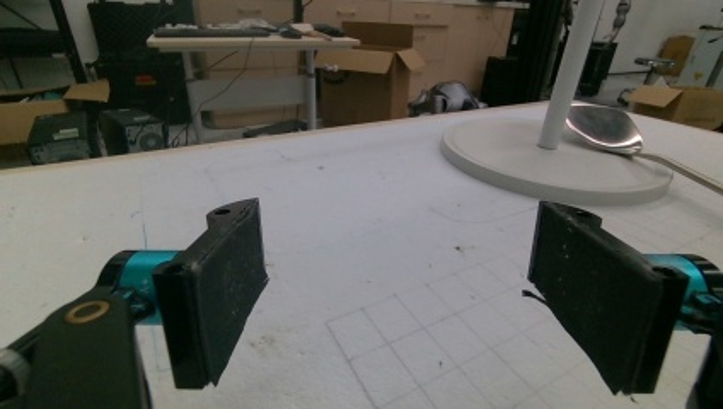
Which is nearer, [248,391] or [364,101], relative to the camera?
[248,391]

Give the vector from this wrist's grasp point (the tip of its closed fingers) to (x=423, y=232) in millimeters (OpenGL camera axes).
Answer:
(32, -11, -133)

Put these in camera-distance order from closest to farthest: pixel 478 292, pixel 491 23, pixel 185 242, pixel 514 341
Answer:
pixel 514 341, pixel 478 292, pixel 185 242, pixel 491 23

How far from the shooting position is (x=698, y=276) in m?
0.069

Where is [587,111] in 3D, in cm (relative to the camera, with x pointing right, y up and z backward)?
(25.2, 10.4, -41.0)

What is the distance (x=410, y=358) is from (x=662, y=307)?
111 millimetres

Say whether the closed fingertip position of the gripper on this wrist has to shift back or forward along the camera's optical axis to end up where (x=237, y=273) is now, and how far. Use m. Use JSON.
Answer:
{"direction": "back", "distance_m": 0.030}

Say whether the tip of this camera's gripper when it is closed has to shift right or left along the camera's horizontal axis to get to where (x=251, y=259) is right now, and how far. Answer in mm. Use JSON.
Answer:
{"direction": "left", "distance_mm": 37}

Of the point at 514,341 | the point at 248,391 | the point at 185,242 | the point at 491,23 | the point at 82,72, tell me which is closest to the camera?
the point at 248,391

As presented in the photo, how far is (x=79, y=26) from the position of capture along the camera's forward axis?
2183 mm

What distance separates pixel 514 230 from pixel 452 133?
0.572 ft

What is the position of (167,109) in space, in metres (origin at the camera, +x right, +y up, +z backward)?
(-1.178, 0.576, -2.239)

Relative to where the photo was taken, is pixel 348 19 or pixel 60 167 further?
pixel 348 19

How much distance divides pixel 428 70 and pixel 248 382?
3.117m

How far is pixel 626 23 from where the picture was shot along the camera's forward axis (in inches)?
132.60

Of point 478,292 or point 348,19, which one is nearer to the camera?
point 478,292

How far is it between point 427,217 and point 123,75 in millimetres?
2637

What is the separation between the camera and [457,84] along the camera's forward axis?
2.492 metres

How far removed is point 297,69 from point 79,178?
79.50 inches

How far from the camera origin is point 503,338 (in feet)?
0.555

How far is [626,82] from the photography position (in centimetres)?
352.5

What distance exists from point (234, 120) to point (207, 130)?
19.4 centimetres

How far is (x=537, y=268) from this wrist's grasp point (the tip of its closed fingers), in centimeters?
4.4

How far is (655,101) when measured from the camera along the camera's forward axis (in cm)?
227.0

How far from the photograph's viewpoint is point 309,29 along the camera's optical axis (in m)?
1.686

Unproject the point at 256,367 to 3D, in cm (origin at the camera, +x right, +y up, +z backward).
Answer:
(-4.3, -6.7, -15.1)

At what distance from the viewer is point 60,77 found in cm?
229.9
